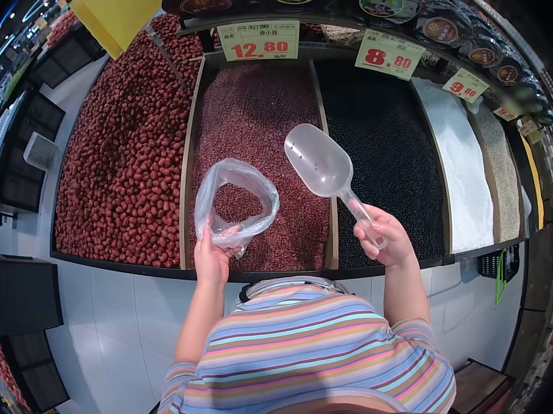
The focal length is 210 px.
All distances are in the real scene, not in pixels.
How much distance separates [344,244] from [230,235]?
0.312m

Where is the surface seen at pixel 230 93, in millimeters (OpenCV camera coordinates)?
(-132, -340, 558)

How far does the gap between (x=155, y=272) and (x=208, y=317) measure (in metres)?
0.293

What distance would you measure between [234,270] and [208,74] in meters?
0.674

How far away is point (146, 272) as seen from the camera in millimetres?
525

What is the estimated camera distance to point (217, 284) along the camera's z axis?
0.367 meters

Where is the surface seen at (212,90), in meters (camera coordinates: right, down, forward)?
(-0.205, -0.387, 0.602)

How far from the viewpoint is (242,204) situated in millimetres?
523

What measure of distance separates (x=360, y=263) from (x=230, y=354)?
1.409ft

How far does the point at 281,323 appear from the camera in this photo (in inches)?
10.10

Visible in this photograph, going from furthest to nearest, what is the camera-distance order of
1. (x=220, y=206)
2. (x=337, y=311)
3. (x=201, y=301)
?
(x=220, y=206), (x=201, y=301), (x=337, y=311)

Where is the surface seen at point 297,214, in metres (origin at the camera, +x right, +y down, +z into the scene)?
(0.054, 0.021, 0.556)

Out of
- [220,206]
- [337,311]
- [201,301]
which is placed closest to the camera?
[337,311]

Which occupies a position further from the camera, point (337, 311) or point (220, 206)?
point (220, 206)

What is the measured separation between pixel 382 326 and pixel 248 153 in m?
0.518

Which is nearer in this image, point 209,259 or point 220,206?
point 209,259

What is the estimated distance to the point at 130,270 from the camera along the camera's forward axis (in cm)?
52.1

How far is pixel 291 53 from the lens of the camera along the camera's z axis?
1.627 ft

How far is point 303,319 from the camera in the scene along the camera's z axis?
0.258m

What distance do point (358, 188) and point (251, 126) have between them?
0.346 meters

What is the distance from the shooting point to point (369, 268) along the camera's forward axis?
0.538 meters

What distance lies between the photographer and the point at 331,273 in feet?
1.802
